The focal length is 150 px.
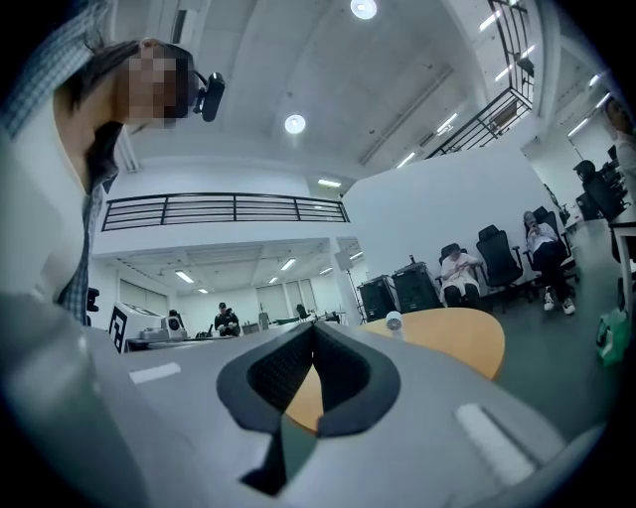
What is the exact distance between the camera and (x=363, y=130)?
3995mm

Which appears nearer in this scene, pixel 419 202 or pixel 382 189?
pixel 419 202

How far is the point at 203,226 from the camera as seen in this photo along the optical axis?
2208 millimetres

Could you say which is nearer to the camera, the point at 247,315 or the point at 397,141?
the point at 397,141

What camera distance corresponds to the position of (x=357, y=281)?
6328 millimetres

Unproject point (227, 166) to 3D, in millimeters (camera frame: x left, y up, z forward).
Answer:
(2230, 2099, 3093)

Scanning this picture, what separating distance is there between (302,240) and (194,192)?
7.936 ft

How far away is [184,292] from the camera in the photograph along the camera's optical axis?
15.465 feet

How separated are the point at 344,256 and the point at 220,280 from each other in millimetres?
4255

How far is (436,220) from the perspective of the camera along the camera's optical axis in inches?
81.90

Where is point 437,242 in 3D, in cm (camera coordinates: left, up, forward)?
(-198.5, 14.0, 209.5)

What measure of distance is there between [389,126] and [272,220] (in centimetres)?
493.4

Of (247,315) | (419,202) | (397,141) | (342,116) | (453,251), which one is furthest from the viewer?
(247,315)

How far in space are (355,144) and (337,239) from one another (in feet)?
12.085

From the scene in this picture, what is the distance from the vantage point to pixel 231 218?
264.5 cm

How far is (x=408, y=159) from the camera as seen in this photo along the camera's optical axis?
4.904 m

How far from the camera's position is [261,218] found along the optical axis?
115.08 inches

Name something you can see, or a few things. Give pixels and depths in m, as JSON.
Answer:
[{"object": "fan", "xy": [396, 323], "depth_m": 0.425}]
